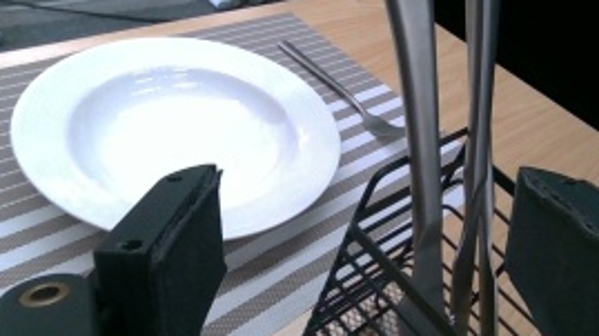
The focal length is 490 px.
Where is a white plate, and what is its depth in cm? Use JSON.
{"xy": [148, 107], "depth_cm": 36.4}
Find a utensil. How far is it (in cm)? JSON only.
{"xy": [377, 125], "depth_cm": 43.4}
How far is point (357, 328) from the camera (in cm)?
27.8
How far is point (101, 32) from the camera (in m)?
1.59
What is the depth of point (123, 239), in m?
0.07
